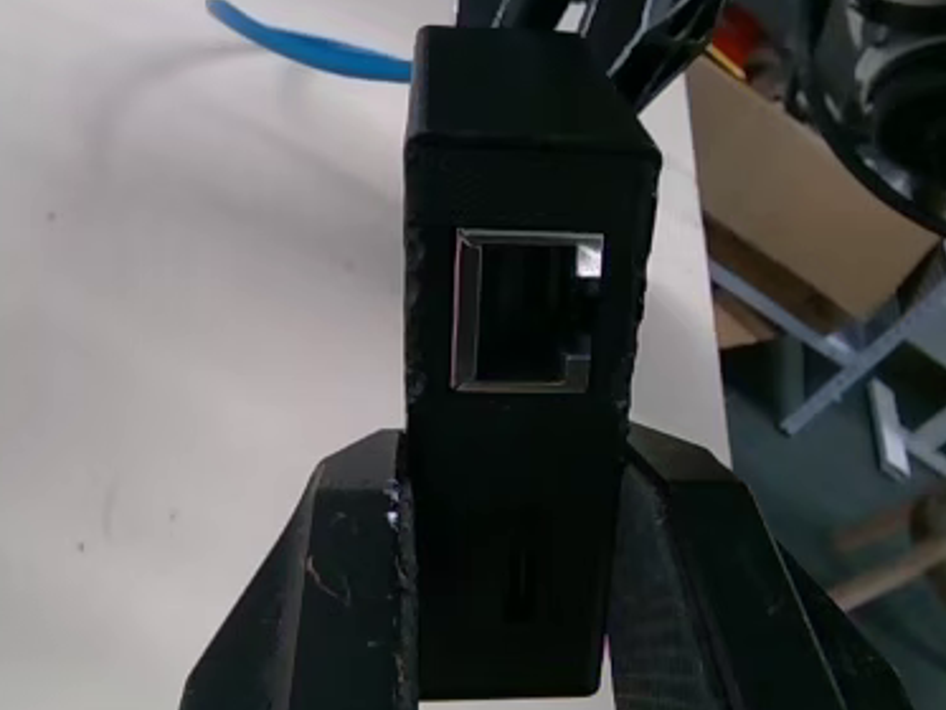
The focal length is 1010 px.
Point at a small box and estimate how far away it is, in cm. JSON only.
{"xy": [516, 447], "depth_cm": 8.9}
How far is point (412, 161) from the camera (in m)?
0.08
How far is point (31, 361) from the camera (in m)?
0.23
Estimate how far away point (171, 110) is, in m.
0.31
